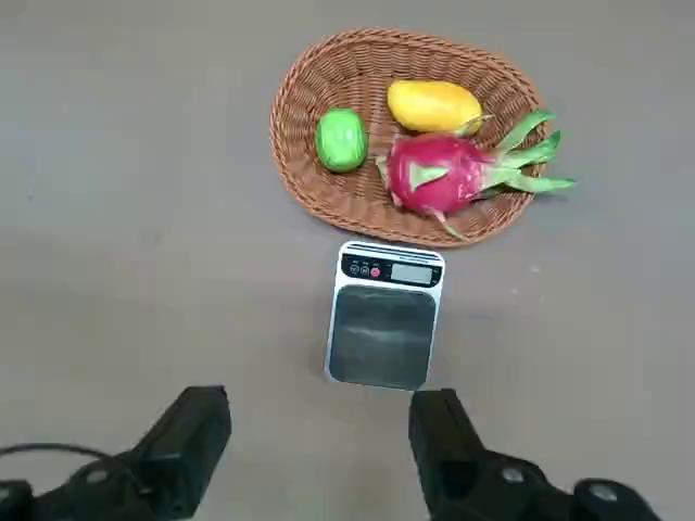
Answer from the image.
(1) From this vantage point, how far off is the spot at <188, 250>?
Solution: approx. 609 millimeters
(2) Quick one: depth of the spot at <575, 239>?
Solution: approx. 586 millimeters
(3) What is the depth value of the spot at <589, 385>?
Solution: approx. 612 millimeters
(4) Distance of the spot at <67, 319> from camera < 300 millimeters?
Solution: nope
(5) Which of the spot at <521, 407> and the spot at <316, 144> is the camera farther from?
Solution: the spot at <521, 407>
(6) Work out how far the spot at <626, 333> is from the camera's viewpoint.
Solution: approx. 600 millimeters
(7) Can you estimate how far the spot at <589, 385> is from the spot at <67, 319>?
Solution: approx. 783 millimeters
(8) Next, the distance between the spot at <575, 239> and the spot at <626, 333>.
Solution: approx. 159 millimeters
